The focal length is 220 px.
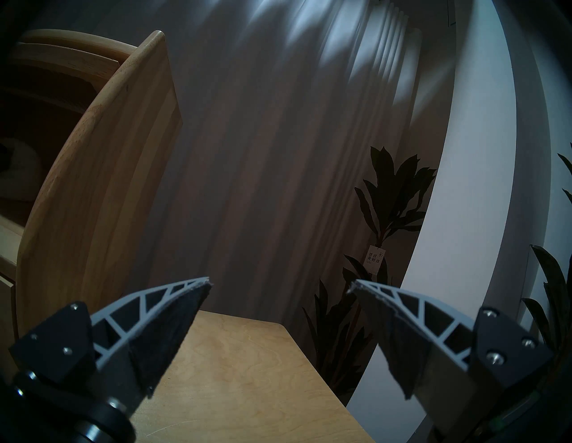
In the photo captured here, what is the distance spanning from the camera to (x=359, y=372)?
1028 mm

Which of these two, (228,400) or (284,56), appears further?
(284,56)

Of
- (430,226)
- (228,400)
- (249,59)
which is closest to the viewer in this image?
(228,400)

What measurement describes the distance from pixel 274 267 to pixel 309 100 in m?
0.939

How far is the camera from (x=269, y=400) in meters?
0.296

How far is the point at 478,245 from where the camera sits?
0.429 meters

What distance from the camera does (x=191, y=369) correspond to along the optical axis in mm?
305

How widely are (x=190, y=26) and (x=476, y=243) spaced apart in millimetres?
1456

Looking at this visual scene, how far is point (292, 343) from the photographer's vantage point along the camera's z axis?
0.486 m

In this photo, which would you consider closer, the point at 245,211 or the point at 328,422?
the point at 328,422

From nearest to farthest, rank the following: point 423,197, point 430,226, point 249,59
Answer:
point 430,226 < point 249,59 < point 423,197

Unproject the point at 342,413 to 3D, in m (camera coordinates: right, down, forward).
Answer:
(0.099, 0.320, 0.307)

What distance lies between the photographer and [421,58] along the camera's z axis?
5.338 ft

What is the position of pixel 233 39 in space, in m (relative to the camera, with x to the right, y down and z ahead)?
(-0.257, -0.936, 1.008)

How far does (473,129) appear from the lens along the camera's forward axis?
50.9 cm

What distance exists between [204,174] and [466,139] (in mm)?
1004

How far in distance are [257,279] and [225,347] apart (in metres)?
0.739

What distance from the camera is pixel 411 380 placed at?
2.51 inches

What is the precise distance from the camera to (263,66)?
1068 mm

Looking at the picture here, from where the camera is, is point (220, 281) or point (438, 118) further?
point (438, 118)

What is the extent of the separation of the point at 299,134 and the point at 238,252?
0.704 metres

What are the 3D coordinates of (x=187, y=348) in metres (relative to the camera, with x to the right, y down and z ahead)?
(-0.166, 0.225, 0.349)

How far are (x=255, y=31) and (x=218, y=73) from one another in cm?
34.5
